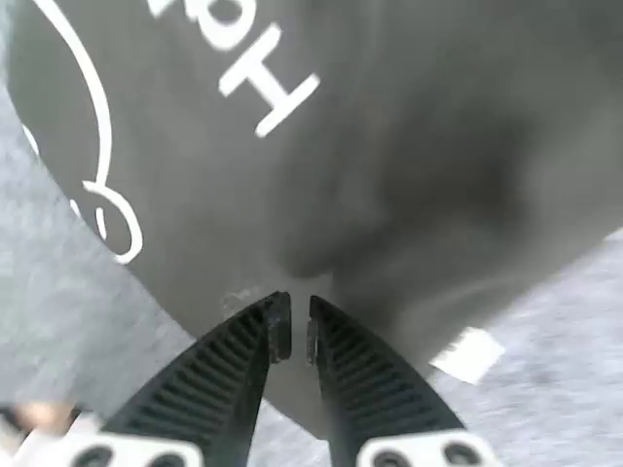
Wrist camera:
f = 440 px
- the small white tag near (474, 352), width
A) 17 millimetres
B) 9 millimetres
C) 32 millimetres
D) 5 millimetres
- C
- From where this photo was taken, how far away is the small white tag near (474, 352)?
A) 130 millimetres
B) 68 millimetres
C) 36 millimetres
D) 247 millimetres
- D
